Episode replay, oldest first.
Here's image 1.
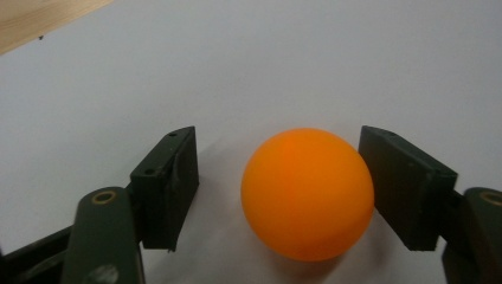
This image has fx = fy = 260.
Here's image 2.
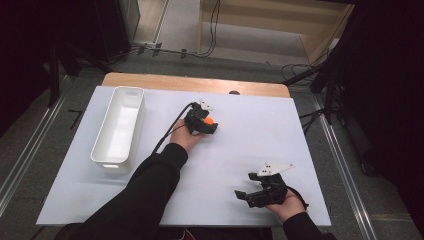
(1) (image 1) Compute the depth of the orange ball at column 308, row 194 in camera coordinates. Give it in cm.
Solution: 6.8
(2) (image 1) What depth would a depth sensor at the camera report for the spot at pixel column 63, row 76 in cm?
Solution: 13.8
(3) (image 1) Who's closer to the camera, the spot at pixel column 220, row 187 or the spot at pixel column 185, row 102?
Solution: spot at pixel column 220, row 187
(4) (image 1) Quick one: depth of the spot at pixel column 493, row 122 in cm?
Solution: 11.6
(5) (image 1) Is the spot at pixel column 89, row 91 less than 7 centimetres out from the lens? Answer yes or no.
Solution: No.
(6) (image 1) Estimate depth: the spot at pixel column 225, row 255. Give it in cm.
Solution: 9.3
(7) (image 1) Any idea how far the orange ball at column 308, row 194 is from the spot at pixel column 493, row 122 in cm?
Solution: 10.8
